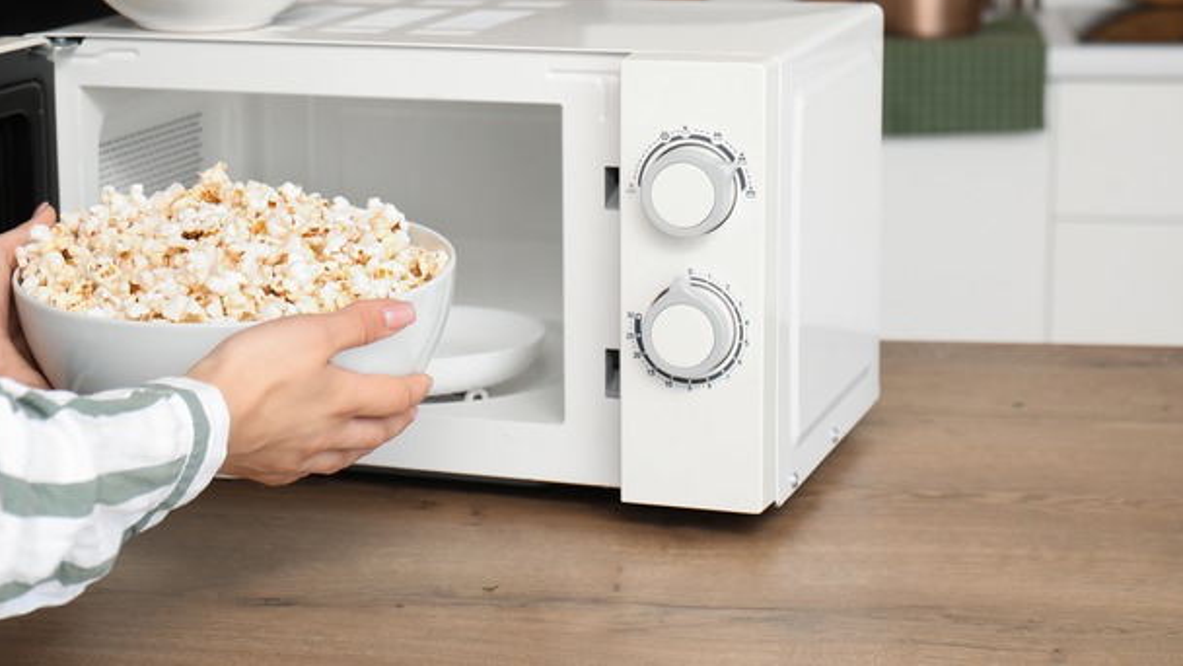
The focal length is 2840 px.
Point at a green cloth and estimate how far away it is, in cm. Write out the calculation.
Location: (967, 80)
Edges: (886, 96), (1045, 65)
Span in the image = √((1045 - 886)² + (96 - 65)²) = 162 px
Actual span ≈ 18.3 cm
Distance from the camera = focal length · actual span / span in the image = 2840 · 18.3 / 162 = 320.8 cm
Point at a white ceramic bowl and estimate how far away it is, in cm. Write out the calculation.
Location: (183, 345)
Edges: (32, 353), (444, 318)
Span in the image = √((444 - 32)² + (353 - 318)²) = 413 px
Actual span ≈ 25.1 cm
Distance from the camera = focal length · actual span / span in the image = 2840 · 25.1 / 413 = 172.6 cm
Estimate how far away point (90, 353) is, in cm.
172.0
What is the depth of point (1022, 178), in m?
3.23
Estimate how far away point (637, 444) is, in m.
1.90
